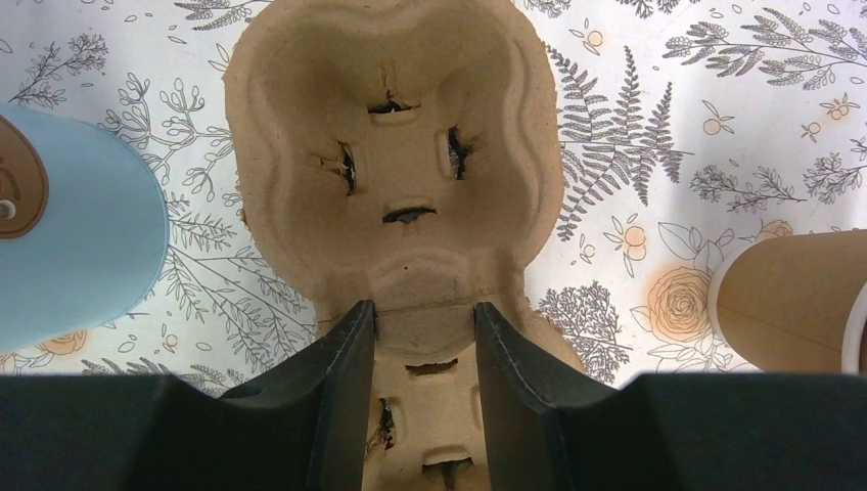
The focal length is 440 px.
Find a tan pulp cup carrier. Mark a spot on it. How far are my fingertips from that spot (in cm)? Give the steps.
Where the fingertips would meet: at (429, 305), depth ~ 14.9 cm
Tan pulp cup carrier: at (393, 96), depth ~ 17.1 cm
Ahead = object depth - fingertip depth = 17.1 - 14.9 = 2.2 cm
Right of the fingertips ~ -1.4 cm
Down from the fingertips ~ -7.8 cm
Straight-line distance = sqrt(ahead**2 + right**2 + down**2) = sqrt(2.2**2 + (-1.4)**2 + (-7.8)**2) = 8.2 cm
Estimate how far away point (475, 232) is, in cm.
16.0
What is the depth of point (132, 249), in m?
0.20
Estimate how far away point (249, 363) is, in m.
0.22
